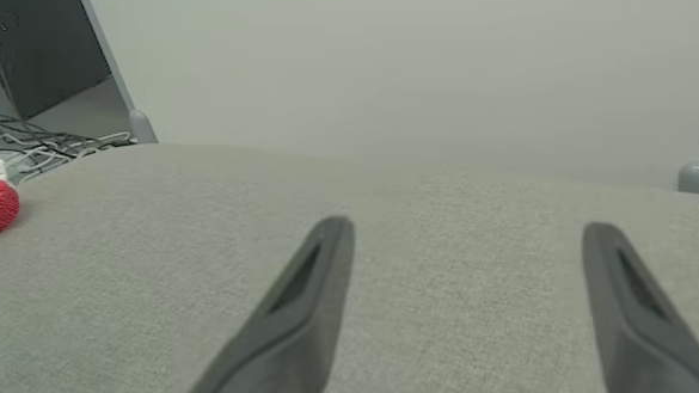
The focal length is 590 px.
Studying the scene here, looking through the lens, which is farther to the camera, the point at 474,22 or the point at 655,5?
the point at 474,22

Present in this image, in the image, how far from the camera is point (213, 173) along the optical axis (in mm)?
528

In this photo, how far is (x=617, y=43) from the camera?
0.574 metres

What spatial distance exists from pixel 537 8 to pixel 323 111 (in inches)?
14.73

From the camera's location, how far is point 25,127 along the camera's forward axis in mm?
2031

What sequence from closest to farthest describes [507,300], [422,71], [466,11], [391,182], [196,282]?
[507,300]
[196,282]
[391,182]
[466,11]
[422,71]

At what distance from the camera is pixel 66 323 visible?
14.22 inches

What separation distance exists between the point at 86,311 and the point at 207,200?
131 mm

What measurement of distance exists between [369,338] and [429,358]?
34 mm

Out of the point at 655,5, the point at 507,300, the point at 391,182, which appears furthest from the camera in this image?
the point at 655,5

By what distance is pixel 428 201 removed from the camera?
40.1 centimetres

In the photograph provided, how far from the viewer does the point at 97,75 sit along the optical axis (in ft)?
7.524

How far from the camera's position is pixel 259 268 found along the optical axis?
36.1 centimetres

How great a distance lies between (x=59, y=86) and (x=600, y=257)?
2.339m

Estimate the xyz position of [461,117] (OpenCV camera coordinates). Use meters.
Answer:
(0.143, -0.103, 0.742)

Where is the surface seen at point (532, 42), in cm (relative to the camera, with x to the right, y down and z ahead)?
(20.3, -17.5, 63.2)

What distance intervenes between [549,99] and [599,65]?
7.4cm

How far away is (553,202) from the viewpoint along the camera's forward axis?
36.6 centimetres

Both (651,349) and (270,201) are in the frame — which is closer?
(651,349)

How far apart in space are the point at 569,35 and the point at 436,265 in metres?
0.399

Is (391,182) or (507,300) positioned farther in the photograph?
(391,182)

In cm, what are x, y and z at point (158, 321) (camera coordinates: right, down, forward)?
(-10.1, 6.8, 33.9)

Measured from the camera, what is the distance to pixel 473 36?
673 mm
